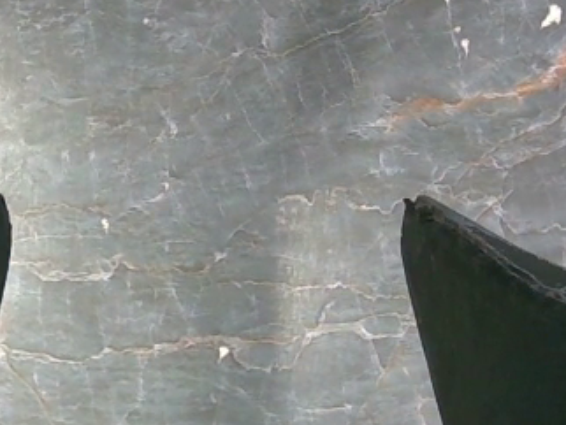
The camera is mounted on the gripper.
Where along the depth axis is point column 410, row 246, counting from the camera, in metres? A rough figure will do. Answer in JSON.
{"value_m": 0.15}
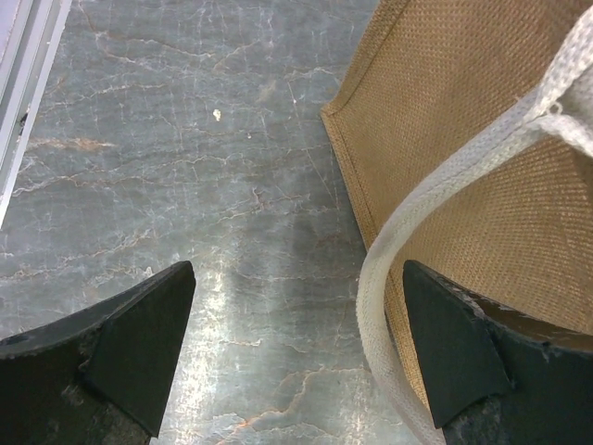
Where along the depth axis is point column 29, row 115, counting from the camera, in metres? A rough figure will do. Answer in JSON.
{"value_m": 0.31}
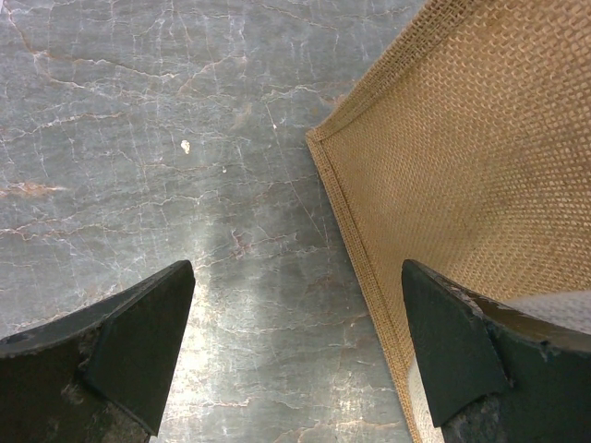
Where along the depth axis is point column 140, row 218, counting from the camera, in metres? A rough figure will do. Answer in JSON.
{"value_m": 0.27}
